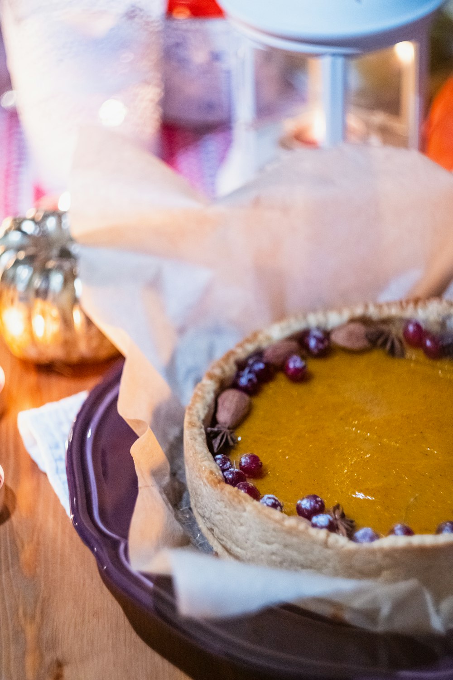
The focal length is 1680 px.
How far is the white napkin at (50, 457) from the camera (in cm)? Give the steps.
Edge pixels: (87, 391), (69, 516)
Real span ≈ 6.8 cm
Span in pixels = √((87 - 69)² + (516 - 391)²) = 126 px
Distance = focal length · real span / span in pixels = 1680 · 6.8 / 126 = 90.7 cm
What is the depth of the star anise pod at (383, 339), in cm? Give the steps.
Edge pixels: (367, 328), (405, 351)
Real span ≈ 2.4 cm
Span in pixels = √((405 - 367)² + (351 - 328)²) = 44 px
Distance = focal length · real span / span in pixels = 1680 · 2.4 / 44 = 91.6 cm
